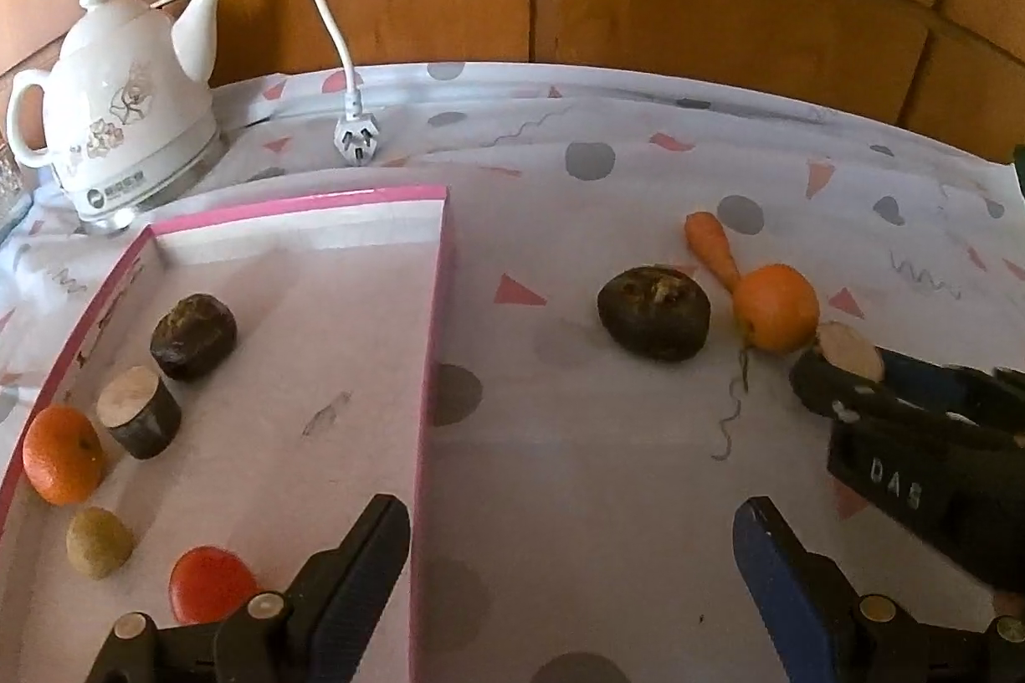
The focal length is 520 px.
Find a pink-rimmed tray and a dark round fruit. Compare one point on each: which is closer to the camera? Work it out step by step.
Pink-rimmed tray: pixel (311, 421), depth ~ 17.5 cm
Dark round fruit: pixel (655, 311), depth ~ 20.6 cm
Comparison: 17.5 < 20.6
Closer to the camera: pink-rimmed tray
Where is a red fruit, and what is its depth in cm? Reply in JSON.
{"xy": [213, 583], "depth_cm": 11.1}
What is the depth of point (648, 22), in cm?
37.3
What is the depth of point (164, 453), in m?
0.157
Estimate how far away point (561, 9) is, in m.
0.364
